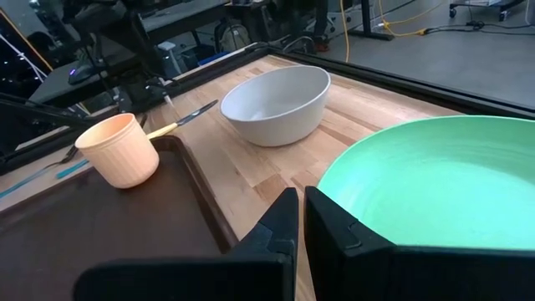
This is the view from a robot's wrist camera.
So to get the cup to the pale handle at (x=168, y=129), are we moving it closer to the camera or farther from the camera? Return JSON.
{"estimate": "farther"}
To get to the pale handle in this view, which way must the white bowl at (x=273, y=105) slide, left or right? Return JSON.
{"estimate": "left"}
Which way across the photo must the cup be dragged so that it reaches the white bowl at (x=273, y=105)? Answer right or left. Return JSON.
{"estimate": "right"}
